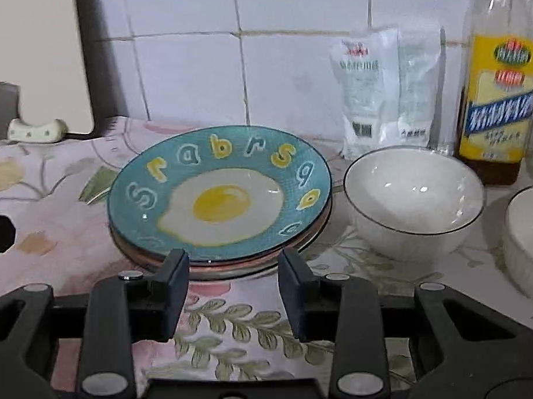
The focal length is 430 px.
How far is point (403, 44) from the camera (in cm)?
40.1
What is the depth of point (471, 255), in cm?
32.8
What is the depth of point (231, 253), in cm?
33.3
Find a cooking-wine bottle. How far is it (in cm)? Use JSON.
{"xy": [504, 28], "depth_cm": 31.8}
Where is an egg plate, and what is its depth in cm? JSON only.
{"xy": [220, 193], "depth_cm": 41.1}
